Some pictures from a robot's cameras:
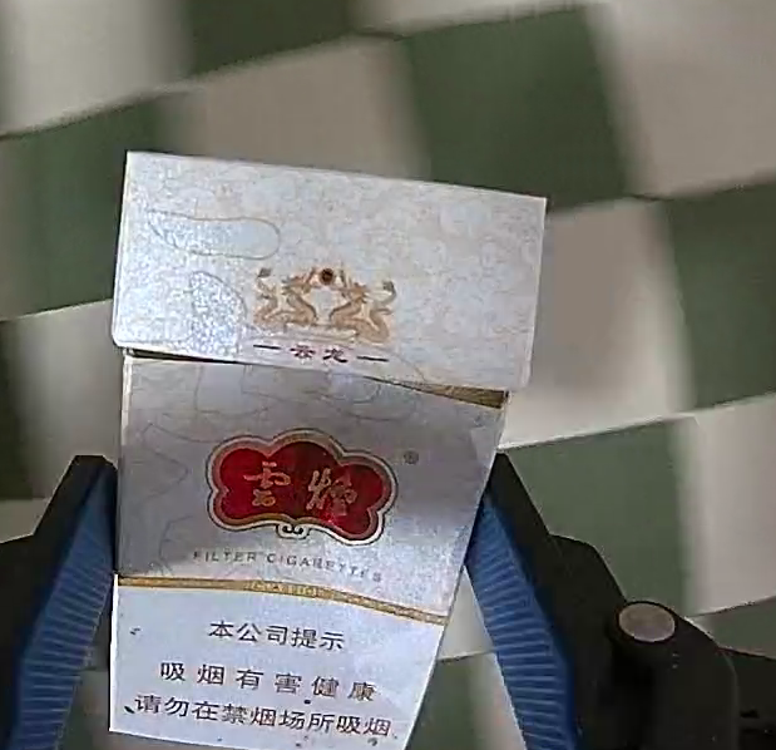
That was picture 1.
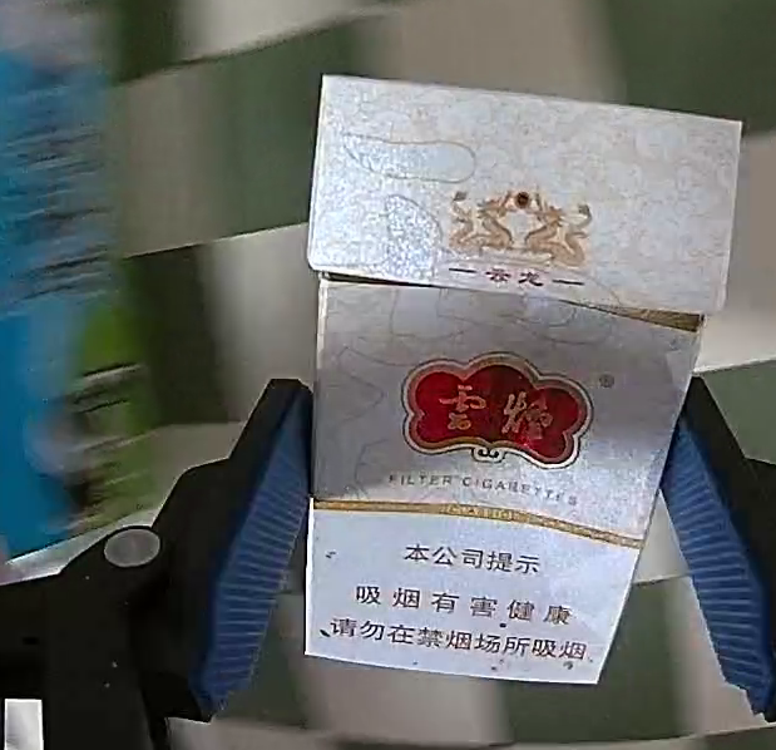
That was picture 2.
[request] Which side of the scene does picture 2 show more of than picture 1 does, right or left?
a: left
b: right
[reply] a
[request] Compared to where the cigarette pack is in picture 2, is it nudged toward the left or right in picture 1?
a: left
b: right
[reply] a
